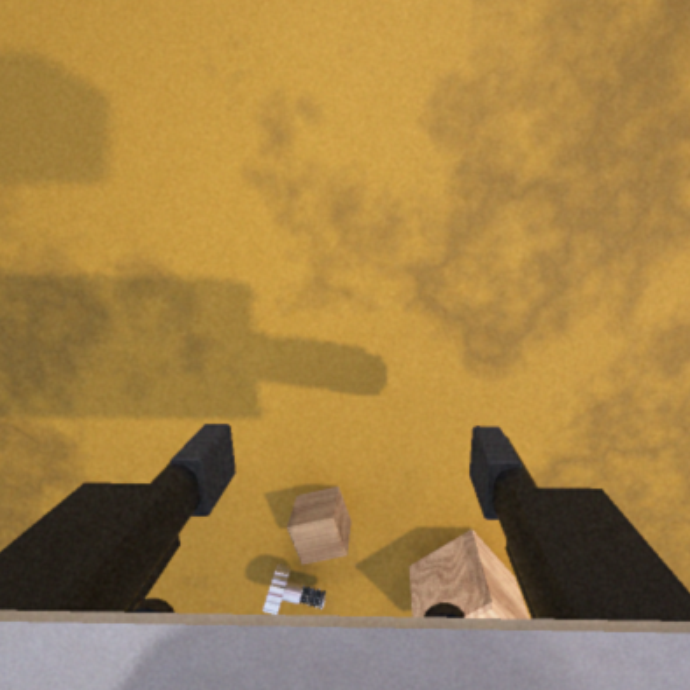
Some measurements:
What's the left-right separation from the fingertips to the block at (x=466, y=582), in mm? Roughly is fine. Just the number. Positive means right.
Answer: +44
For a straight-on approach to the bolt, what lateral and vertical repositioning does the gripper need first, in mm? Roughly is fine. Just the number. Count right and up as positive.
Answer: -34, -100
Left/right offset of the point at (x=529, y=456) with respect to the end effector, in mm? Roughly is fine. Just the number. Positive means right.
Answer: +75
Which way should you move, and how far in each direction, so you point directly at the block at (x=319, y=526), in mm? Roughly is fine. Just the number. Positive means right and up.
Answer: -17, -54
